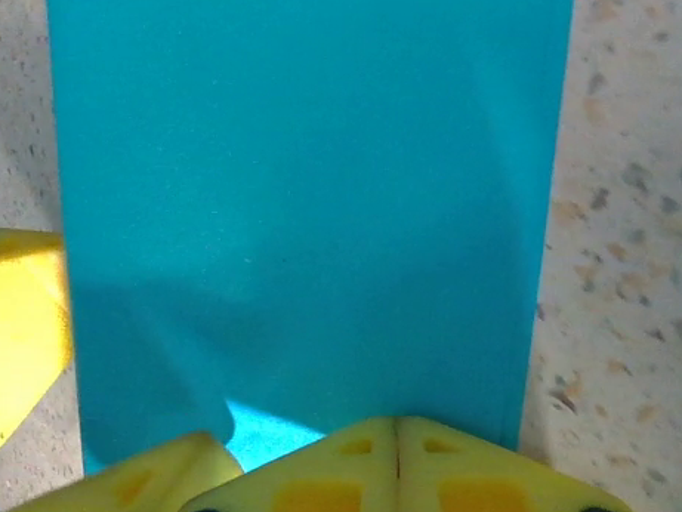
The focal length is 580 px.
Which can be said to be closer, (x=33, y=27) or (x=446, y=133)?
(x=446, y=133)

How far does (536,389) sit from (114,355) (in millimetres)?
86

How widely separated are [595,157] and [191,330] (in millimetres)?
77

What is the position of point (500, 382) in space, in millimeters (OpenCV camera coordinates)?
(22, 18, 79)

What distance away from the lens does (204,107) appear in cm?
9.9

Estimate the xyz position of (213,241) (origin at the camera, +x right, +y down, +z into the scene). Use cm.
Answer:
(-2.2, -0.3, 10.3)

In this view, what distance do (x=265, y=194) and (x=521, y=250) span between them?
0.04 meters

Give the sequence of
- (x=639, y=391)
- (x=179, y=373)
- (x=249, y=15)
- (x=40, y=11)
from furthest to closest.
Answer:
(x=40, y=11) → (x=179, y=373) → (x=249, y=15) → (x=639, y=391)

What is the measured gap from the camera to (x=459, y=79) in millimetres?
73

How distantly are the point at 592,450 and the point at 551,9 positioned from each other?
0.06 metres

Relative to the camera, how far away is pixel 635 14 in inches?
2.40

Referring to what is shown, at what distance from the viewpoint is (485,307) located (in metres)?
0.08

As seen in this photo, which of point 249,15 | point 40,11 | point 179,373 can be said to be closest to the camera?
point 249,15

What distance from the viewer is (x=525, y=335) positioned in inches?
3.00

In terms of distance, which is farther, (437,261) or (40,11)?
(40,11)

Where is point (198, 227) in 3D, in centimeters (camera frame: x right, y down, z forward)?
(-2.5, -0.5, 10.5)

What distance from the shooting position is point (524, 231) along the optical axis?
74mm

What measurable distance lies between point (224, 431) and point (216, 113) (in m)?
0.06

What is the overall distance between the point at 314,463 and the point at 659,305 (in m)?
0.05

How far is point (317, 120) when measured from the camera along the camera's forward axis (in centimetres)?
8.7

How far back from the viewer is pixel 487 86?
7.2cm

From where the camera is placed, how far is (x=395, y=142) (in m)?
0.08
